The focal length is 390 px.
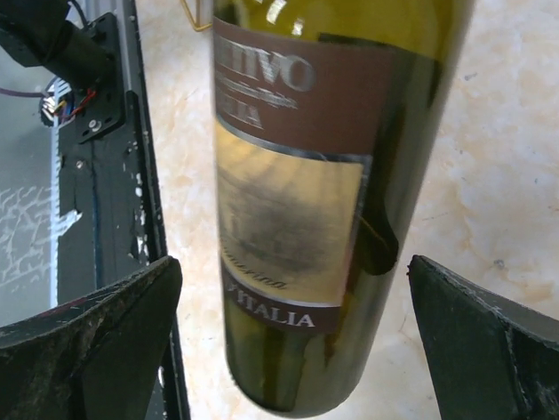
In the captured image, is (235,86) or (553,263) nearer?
(235,86)

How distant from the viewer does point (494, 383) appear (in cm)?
8.1

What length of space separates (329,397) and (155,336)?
7.9 centimetres

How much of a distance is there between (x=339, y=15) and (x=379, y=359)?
0.244m

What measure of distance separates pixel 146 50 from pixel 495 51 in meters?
0.406

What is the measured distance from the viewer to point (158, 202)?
0.406 metres

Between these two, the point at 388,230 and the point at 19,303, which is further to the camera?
the point at 19,303

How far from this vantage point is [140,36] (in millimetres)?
514

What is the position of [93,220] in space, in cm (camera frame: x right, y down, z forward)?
(-20.0, 1.1, 42.9)

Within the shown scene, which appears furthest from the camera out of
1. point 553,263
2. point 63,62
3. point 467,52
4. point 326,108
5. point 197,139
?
point 63,62

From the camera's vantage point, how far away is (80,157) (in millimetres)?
474

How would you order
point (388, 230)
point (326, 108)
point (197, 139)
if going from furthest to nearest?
point (197, 139) → point (388, 230) → point (326, 108)

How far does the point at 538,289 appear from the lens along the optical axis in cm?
23.8

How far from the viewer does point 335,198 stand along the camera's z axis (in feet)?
0.335

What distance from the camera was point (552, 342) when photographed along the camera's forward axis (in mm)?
67

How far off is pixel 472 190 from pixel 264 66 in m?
0.236

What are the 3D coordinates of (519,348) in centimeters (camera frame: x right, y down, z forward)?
(4.7, 2.7, 7.2)

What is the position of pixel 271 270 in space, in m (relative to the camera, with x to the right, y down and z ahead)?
(-0.002, 0.019, 0.121)

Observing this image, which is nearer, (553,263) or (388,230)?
(388,230)

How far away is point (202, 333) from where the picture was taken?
335 millimetres

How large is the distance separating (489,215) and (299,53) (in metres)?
0.235

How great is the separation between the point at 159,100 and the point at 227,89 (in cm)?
39.1

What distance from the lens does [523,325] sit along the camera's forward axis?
7.9cm
